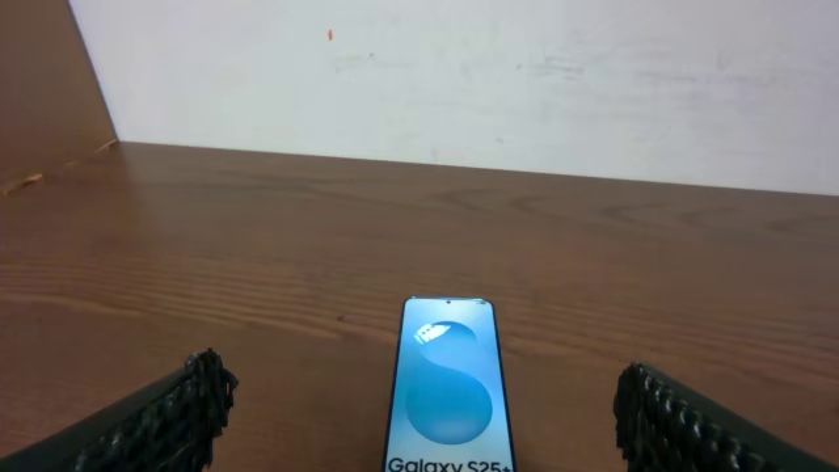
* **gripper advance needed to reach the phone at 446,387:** 5.4 inches
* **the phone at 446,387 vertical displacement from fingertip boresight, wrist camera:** down by 5.5 inches
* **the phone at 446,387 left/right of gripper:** right
